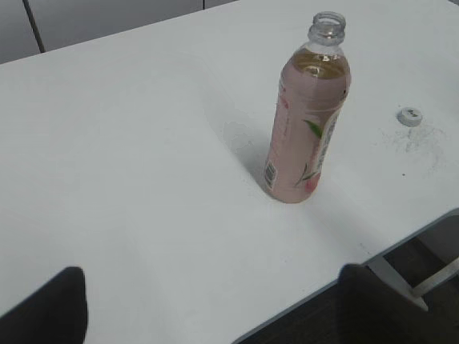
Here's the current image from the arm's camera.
Question: Are you pointing at the bottle at (316, 76) closely enough that the miss is under 0.04 m? (Y/N)
Answer: N

Question: The bottle at (316, 76): how far in front of the fingers, along the direction the hand points?
Answer: 0.243 m

